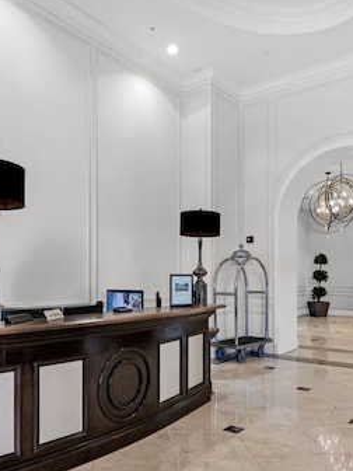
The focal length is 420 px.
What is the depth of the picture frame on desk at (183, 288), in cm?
405.9
